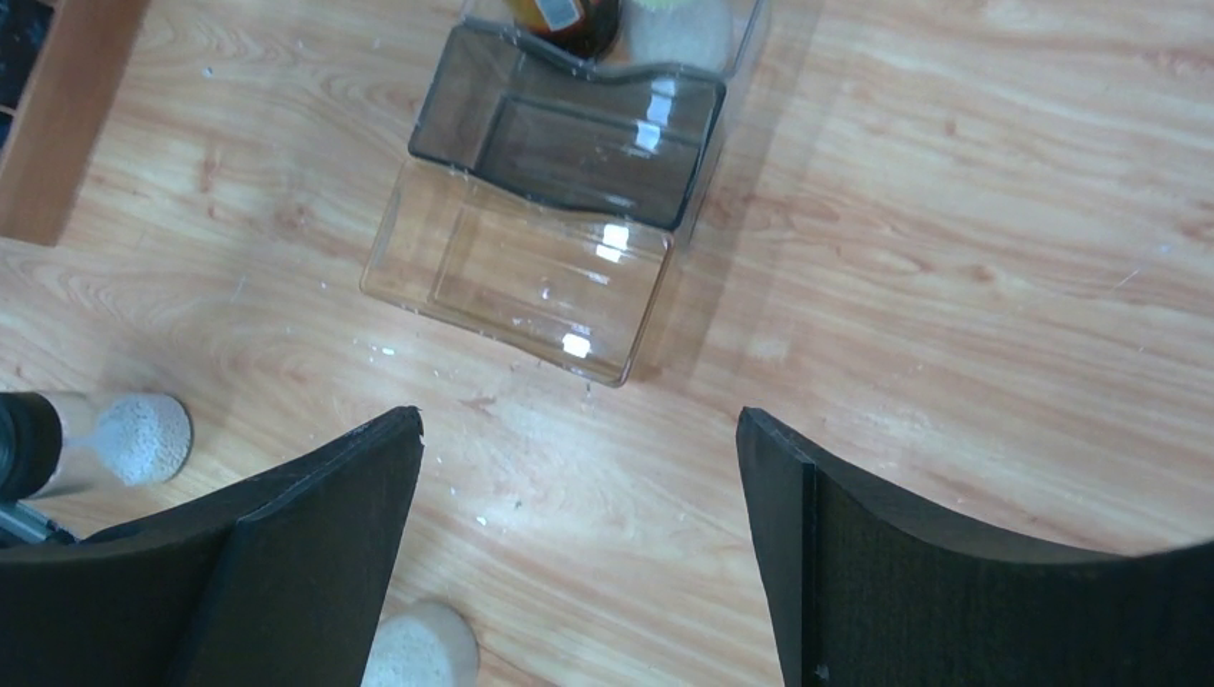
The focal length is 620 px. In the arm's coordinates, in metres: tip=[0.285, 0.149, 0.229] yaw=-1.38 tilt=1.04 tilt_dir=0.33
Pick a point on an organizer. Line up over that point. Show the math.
Organizer: pixel (528, 278)
Where the gripper would land: (677, 429)
Offset right in the picture ≈ -0.091 m
Offset up in the picture ≈ 0.094 m
Picture right, in the arm's axes = (cos(yaw), sin(yaw)) = (cos(-1.38), sin(-1.38)) = (0.190, -0.982)
Picture up, in the arm's axes = (-sin(yaw), cos(yaw)) = (0.982, 0.190)
Move = offset right × picture right + offset up × picture up = -0.091 × (0.190, -0.982) + 0.094 × (0.982, 0.190) = (0.075, 0.107) m
New position = tip + move = (0.285, 0.149) + (0.075, 0.107) = (0.360, 0.256) m
Distance to move = √(0.075² + 0.107²) = 0.131 m
Lined up to begin with (within 0.02 m)? 0.131 ≥ 0.02, so no
